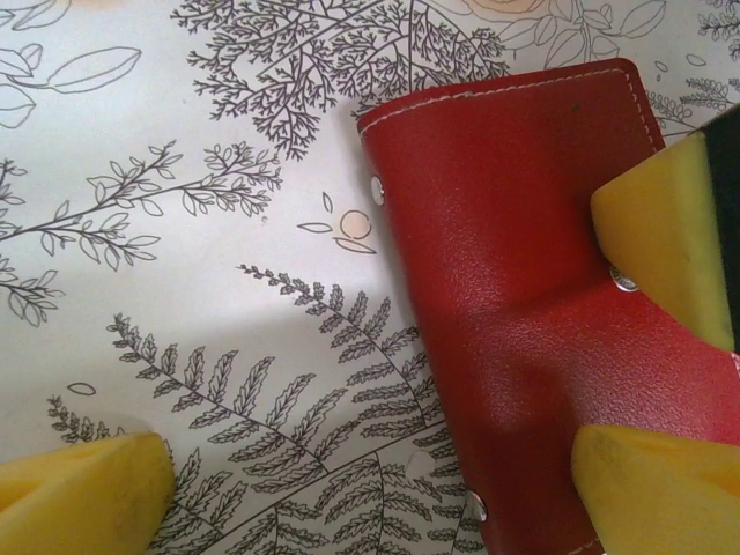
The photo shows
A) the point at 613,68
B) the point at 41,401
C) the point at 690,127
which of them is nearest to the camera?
the point at 41,401

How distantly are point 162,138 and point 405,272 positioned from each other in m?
0.06

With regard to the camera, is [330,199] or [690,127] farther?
[690,127]

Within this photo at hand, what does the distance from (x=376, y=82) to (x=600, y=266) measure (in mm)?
70

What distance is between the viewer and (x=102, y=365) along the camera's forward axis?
93mm

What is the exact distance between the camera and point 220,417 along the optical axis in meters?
0.10

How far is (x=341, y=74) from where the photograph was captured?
11.2cm

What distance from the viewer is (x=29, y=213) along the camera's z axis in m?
0.09

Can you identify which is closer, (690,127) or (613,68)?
(613,68)

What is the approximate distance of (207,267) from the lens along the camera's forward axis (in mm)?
100

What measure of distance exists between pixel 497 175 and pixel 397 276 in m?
0.03

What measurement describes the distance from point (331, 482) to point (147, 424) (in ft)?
0.14

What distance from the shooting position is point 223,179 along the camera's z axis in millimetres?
103

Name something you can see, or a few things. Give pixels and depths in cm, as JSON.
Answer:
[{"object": "printed ferns", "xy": [232, 394], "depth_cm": 9.8}, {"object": "card holder", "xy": [532, 290], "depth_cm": 9.6}]

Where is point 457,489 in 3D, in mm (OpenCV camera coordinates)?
(20, 50, 105)

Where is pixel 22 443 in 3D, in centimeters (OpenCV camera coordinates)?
(-7.0, 3.3, 8.9)

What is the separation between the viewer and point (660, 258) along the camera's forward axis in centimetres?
7.7

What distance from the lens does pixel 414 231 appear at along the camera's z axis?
0.10 metres
